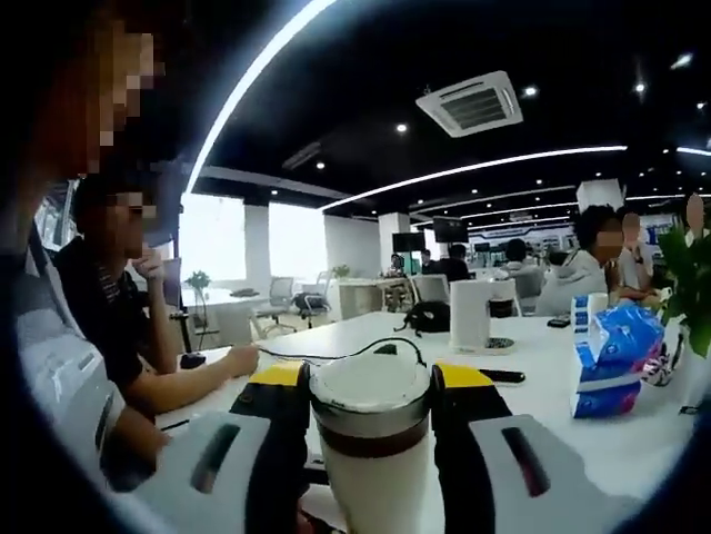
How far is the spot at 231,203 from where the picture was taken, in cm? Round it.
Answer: About 422 centimetres.
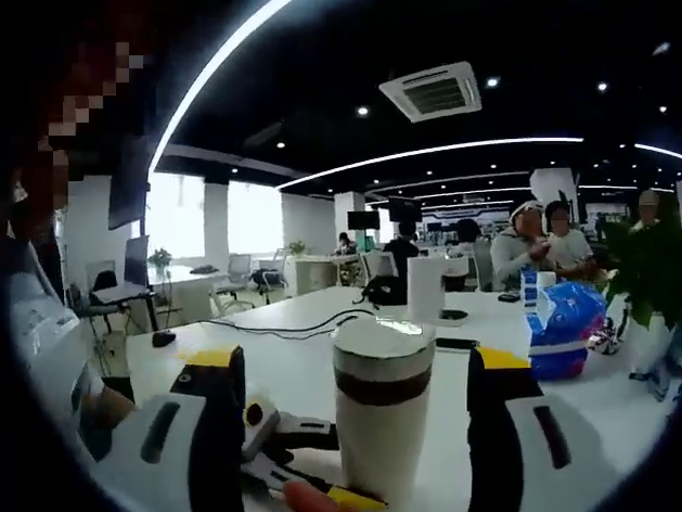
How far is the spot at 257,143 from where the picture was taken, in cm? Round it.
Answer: About 382 centimetres.
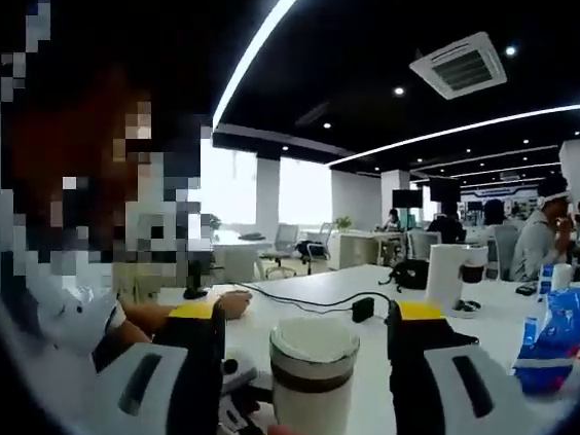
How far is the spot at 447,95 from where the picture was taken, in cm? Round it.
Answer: About 198 centimetres.
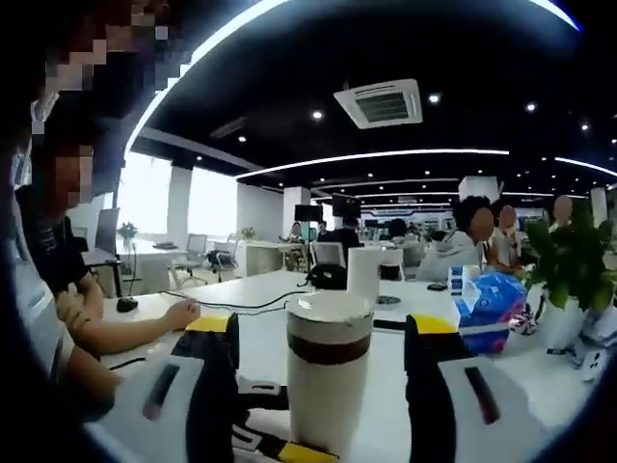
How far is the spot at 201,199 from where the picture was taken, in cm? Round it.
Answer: About 460 centimetres.
